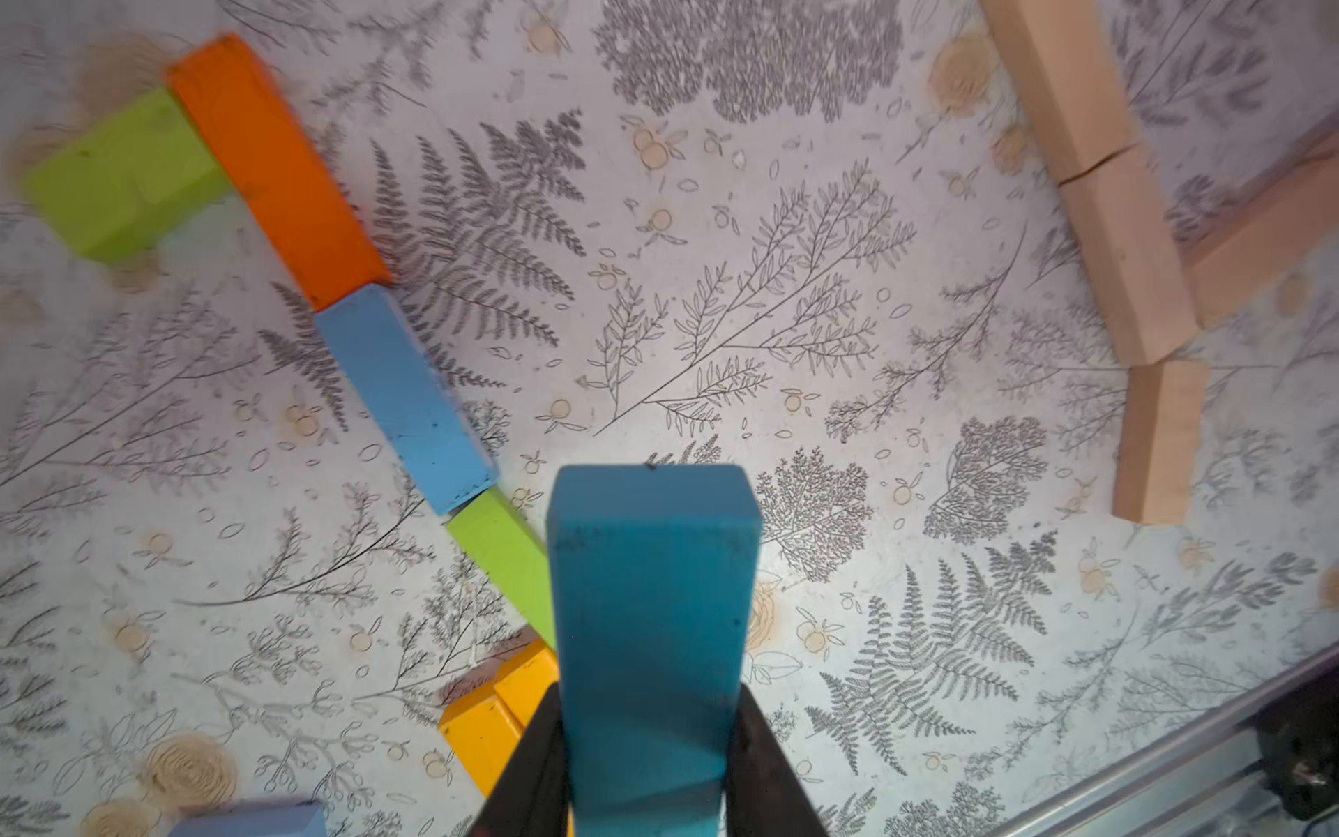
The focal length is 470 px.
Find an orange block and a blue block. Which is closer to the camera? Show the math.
Orange block: at (225, 88), depth ≈ 16.7 cm
Blue block: at (653, 533), depth ≈ 6.3 cm
Depths: 6.3 < 16.7
Answer: blue block
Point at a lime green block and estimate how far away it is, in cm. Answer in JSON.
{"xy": [137, 176], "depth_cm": 16.8}
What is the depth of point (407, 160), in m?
0.188
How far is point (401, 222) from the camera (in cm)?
19.1
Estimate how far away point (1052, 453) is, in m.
0.235
